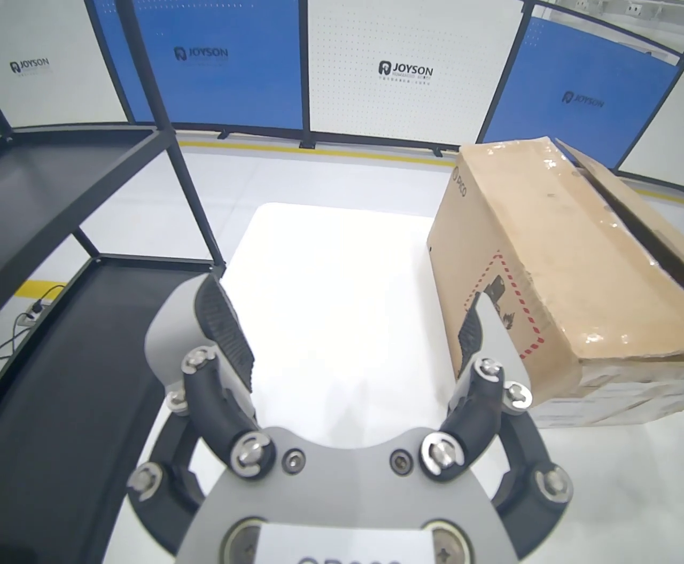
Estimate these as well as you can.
A straight line from the box near (534, 267) to the spot at (304, 68) would be two hundred twenty-seven centimetres long.
Between the box near (534, 267) and the spot at (203, 38), the one lying at greater depth is the spot at (203, 38).
The spot at (602, 161) lies at roughly two hundred twenty-two centimetres from the camera.
Comparing the spot at (283, 33) with the spot at (133, 265), the object at greater depth is the spot at (283, 33).
Between the spot at (407, 204) and the spot at (114, 315), the one that comes first in depth is the spot at (114, 315).
Between the spot at (407, 204) and the spot at (133, 265), the distance is one hundred fifty-four centimetres.
